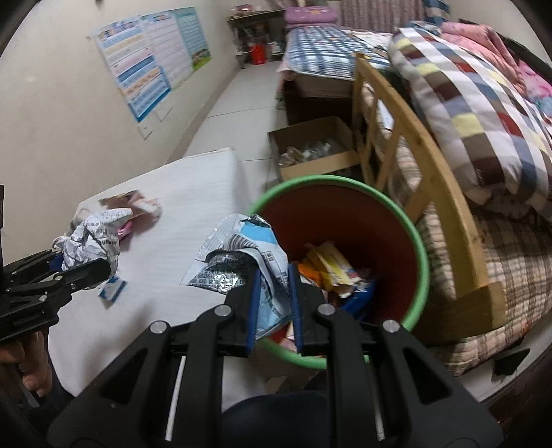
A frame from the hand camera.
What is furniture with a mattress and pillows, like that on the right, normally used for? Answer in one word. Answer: Sleeping
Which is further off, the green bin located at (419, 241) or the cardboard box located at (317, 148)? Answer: The cardboard box
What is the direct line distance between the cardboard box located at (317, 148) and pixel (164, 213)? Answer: Approx. 65.7 cm
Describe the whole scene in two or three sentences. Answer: A black gripper is in a bedroom, next to a white surface with crumpled litter on it. Below is a round container with a green rim and some colourful wrappers inside. A bed with checked bedding and a wooden rail is on the right, and printed sheets hang on the wall at the left.
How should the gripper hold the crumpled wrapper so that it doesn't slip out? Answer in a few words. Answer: Pinch it firmly between the jaws.
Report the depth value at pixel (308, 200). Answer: Approx. 30.8 cm
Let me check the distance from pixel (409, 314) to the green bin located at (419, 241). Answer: Approx. 9.1 cm
